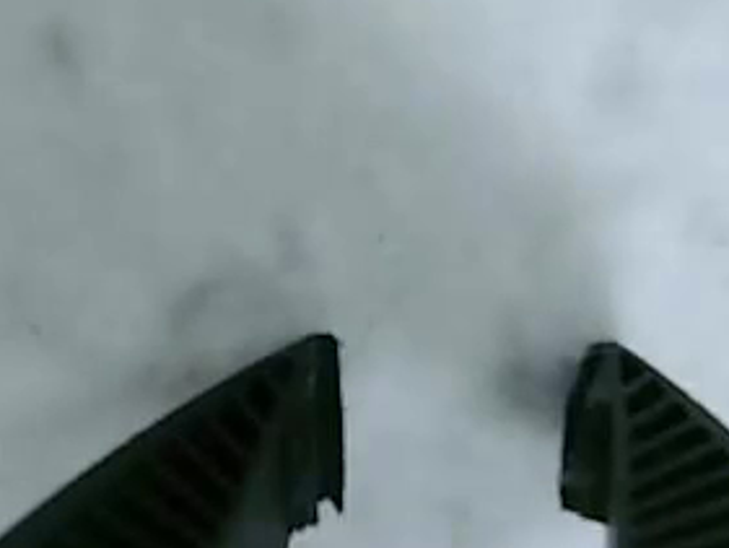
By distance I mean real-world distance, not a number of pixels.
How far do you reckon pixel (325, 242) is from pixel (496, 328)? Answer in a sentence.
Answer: That's roughly 0.021 m.
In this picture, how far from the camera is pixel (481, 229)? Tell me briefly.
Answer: About 0.124 m.
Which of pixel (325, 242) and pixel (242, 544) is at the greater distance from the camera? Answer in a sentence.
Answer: That would be pixel (325, 242).
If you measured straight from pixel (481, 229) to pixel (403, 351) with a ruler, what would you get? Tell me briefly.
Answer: Looks like 0.016 m.
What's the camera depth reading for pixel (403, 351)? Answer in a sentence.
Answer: Pixel (403, 351) sits about 0.129 m away.
